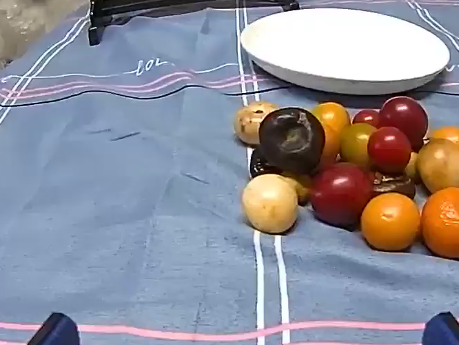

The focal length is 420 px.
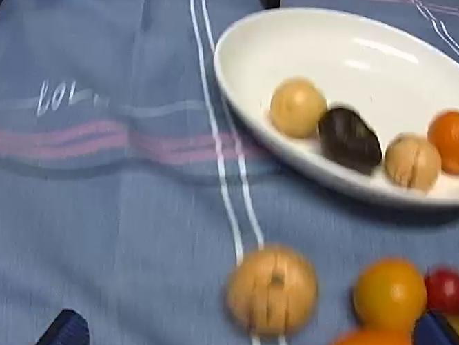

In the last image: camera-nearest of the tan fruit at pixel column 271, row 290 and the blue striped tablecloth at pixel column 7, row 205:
The tan fruit.
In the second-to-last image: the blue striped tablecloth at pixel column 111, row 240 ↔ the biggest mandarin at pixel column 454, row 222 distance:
9 in.
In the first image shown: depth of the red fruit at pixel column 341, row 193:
11 in.
